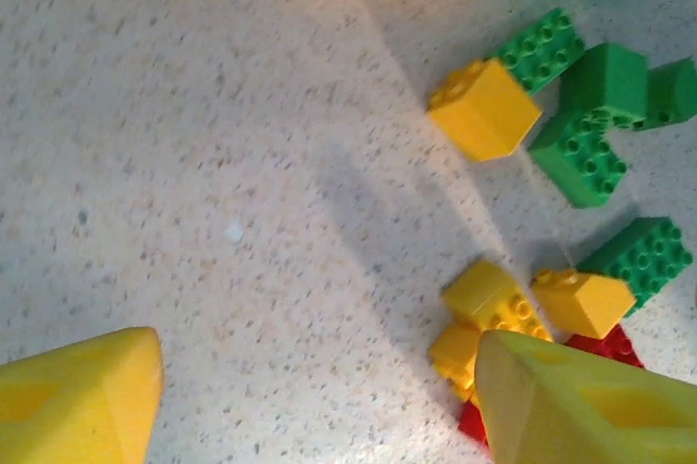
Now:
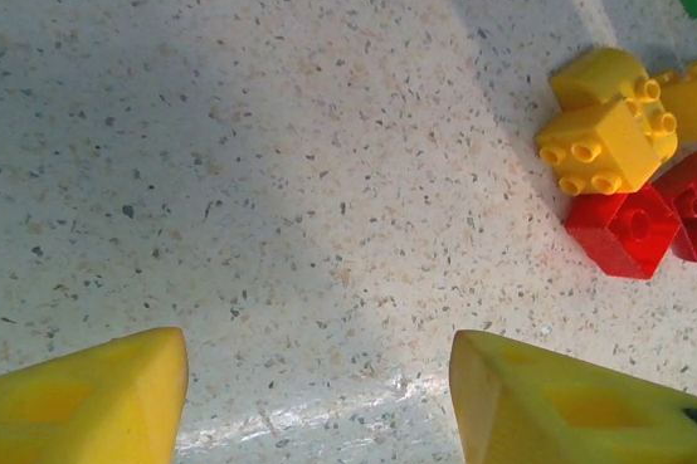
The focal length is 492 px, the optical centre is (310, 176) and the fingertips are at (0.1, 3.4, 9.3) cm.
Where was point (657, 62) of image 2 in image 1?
[542, 255]
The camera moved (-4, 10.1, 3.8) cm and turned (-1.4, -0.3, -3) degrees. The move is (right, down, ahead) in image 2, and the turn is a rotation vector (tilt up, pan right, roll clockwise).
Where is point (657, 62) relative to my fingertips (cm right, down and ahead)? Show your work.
Match in image 1: (542, 255)
Lens distortion: small
With the camera's turn undone = (542, 255) rotated by (1.4, 0.3, 3) degrees = (540, 255)
Shift in y = 255 - 62 = 193 px
Pixels from centre = 255 - 176 = 79 px
Depth = (focal length × move down - pixels from centre × move ahead) / shift = (492 × 10.1 - 79 × 3.8) / 193 = (4969.2 - 300.2) / 193 = 4669 / 193 = 24.2 cm
Right of the camera ≈ 17.3 cm
Down from the camera ≈ -5.7 cm
From the fingertips = (right, down, depth) - fingertips = (17.3, -5.7, 24.2) - (0.1, 3.4, 9.3) = (17.2, -9.1, 14.9) cm
If I closed now, would that point be between the fingertips? no
